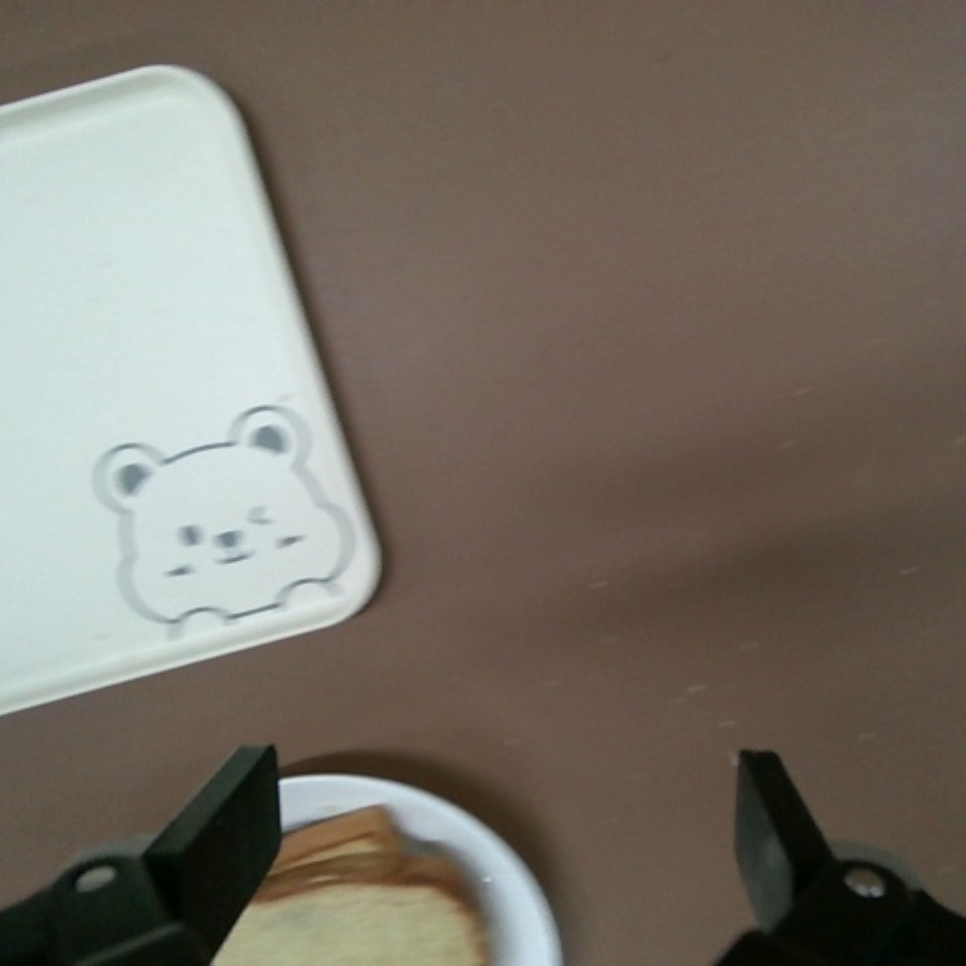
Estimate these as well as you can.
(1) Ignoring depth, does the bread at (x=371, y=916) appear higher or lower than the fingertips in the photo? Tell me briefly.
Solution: In the photo, the bread at (x=371, y=916) appears lower than the fingertips.
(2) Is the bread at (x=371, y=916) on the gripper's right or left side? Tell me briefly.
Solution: From what I can see, left.
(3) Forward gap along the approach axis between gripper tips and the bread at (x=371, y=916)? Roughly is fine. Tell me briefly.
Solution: 0.18m or so.
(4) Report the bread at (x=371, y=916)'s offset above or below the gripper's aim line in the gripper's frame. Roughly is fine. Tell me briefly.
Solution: Offset is 0.16m down.
